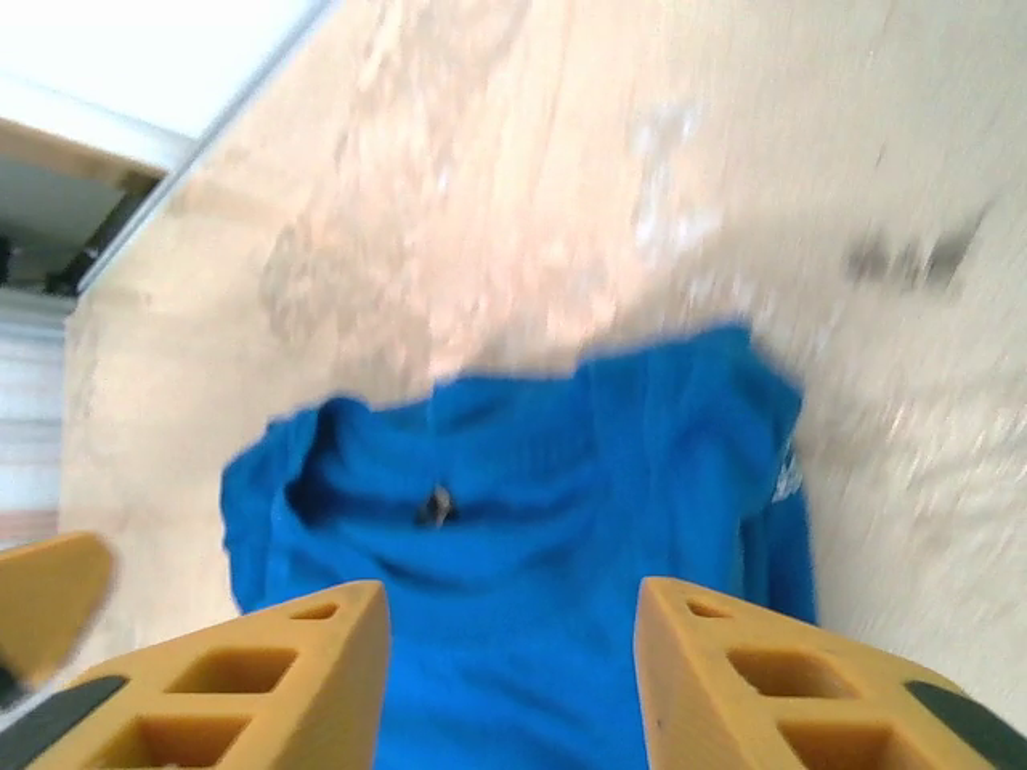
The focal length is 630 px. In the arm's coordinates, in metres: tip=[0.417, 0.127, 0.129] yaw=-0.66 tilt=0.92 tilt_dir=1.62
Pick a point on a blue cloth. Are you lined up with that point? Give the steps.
Blue cloth: at (612, 474)
Spot straight below the gripper: (699, 571)
Gap right in the picture ≈ -0.024 m
Gap up in the picture ≈ 0.022 m
Picture right, in the arm's axes = (cos(yaw), sin(yaw)) = (cos(-0.66), sin(-0.66)) = (0.790, -0.613)
Picture up, in the arm's axes = (-sin(yaw), cos(yaw)) = (0.613, 0.790)
Move = gap right · picture right + gap up · picture up = -0.024 · (0.790, -0.613) + 0.022 · (0.613, 0.790) = (-0.005, 0.032) m
New position = tip + move = (0.417, 0.127) + (-0.005, 0.032) = (0.412, 0.159) m
Length of the move = √((-0.005)² + 0.032²) = 0.032 m
Lined up (within 0.02 m)? 0.032 ≥ 0.02, so no
